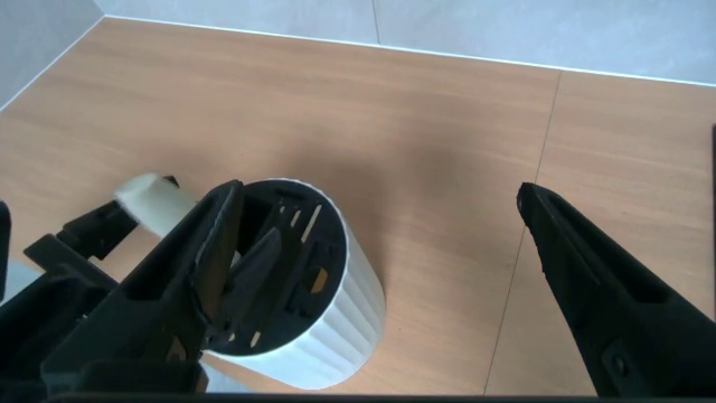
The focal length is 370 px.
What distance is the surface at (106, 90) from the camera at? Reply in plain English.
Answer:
I'd estimate 0.828 m.
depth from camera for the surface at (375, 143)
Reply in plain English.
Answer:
Roughly 0.587 m from the viewpoint.
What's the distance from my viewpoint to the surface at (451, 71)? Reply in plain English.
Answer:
Close to 0.641 m.
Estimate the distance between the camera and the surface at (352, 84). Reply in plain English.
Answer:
Maybe 0.676 m.
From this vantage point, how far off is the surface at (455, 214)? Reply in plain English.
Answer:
Its depth is about 0.496 m.
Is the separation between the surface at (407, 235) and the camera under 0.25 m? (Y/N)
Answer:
N
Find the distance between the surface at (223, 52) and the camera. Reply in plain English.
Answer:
It's about 0.812 m away.
